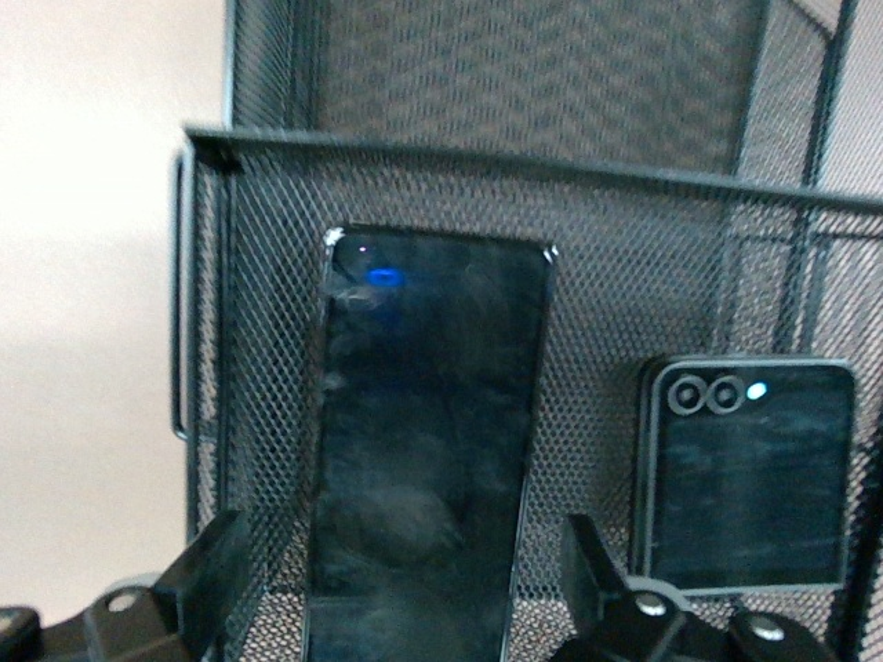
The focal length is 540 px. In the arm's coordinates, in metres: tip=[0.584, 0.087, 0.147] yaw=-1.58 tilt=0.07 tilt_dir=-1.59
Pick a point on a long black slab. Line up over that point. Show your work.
Long black slab: at (421, 442)
Where the gripper would land: (409, 510)
Gap right in the image ≈ 0.005 m
Gap up in the image ≈ 0.023 m
Image right, in the arm's axes = (cos(yaw), sin(yaw)) = (cos(-1.58), sin(-1.58)) = (-0.009, -1.000)
Image up, in the arm's axes = (-sin(yaw), cos(yaw)) = (1.000, -0.009)
Move = gap right * image right + gap up * image up = 0.005 * (-0.009, -1.000) + 0.023 * (1.000, -0.009) = (0.023, -0.005) m
Target = tip + move = (0.584, 0.087) + (0.023, -0.005) = (0.607, 0.082) m
Distance to move = sqrt(0.023^2 + (-0.005)^2) = 0.024 m
Already lined up (within 0.02 m)? 0.024 >= 0.02, so no
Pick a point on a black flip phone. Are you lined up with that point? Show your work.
Black flip phone: at (745, 476)
Where the gripper would land: (409, 510)
Gap right in the image ≈ 0.113 m
Gap up in the image ≈ 0.008 m
Image right, in the arm's axes = (cos(yaw), sin(yaw)) = (cos(-1.58), sin(-1.58)) = (-0.009, -1.000)
Image up, in the arm's axes = (-sin(yaw), cos(yaw)) = (1.000, -0.009)
Move = gap right * image right + gap up * image up = 0.113 * (-0.009, -1.000) + 0.008 * (1.000, -0.009) = (0.007, -0.113) m
Target = tip + move = (0.584, 0.087) + (0.007, -0.113) = (0.591, -0.026) m
Distance to move = sqrt(0.007^2 + (-0.113)^2) = 0.113 m
Lined up (within 0.02 m)? 0.113 >= 0.02, so no
